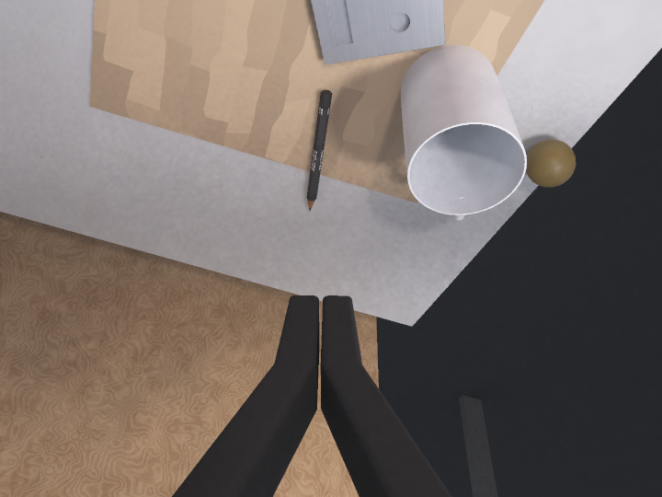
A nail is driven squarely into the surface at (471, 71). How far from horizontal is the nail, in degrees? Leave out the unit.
1
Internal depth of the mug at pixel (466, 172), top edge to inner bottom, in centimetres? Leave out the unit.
10.6
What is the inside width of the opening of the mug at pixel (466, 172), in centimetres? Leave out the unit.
8.3
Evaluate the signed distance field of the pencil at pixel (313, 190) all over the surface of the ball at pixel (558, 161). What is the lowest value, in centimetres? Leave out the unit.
18.7
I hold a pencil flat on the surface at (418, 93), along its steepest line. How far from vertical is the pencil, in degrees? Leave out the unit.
1
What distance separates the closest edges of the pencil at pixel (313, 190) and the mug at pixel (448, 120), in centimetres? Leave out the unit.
6.0
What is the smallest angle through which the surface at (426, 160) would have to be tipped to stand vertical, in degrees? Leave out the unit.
1
